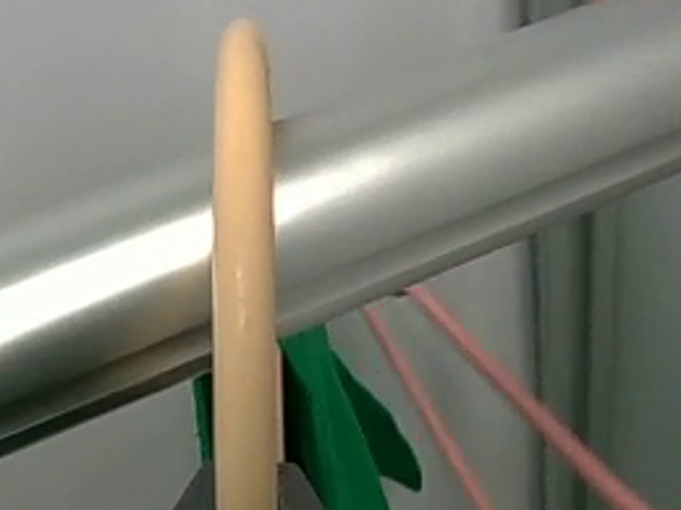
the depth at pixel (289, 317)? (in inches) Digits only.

3.9

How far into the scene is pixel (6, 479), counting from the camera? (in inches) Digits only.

16.9

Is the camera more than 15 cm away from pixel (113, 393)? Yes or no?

No.

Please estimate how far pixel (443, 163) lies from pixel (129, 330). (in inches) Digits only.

1.3

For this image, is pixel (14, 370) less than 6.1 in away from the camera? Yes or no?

Yes.

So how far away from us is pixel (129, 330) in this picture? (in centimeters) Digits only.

9.1

